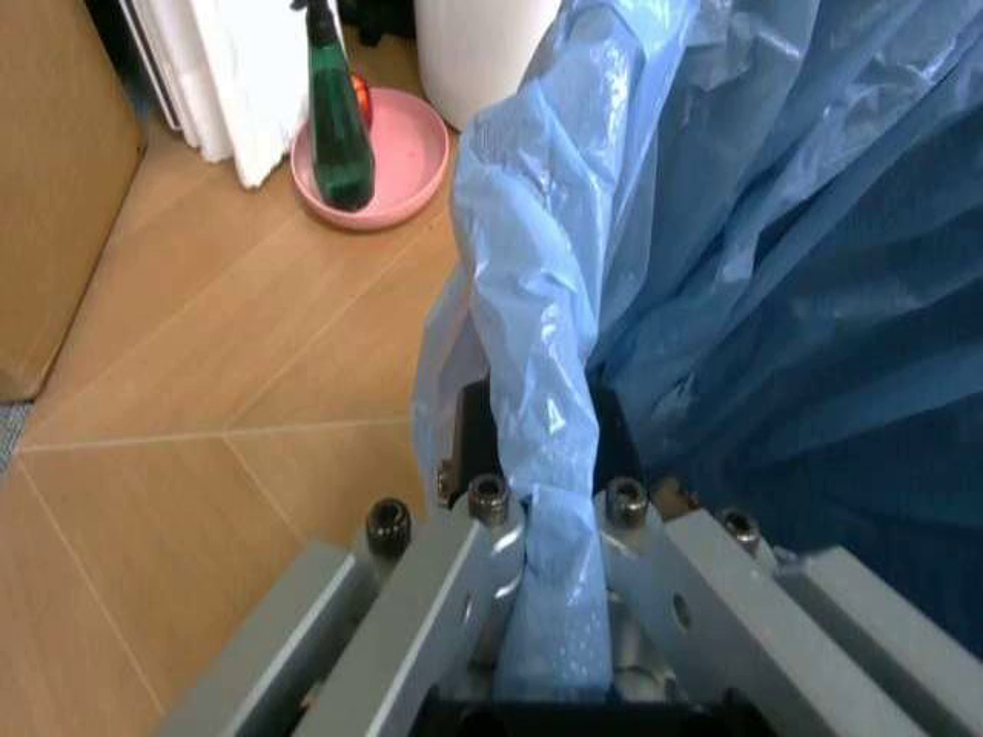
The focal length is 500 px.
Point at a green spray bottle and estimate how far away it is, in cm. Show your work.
Position in the image: (340, 132)
Endpoints: (310, 107), (358, 101)
Span in pixels = sqrt((358 - 310)^2 + (107 - 101)^2) = 48 px
True span: about 5.5 cm
Depth = focal length * true span / span in pixels = 500 * 5.5 / 48 = 57.3 cm
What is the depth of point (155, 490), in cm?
47.1
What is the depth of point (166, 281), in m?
0.584
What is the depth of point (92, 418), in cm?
50.2
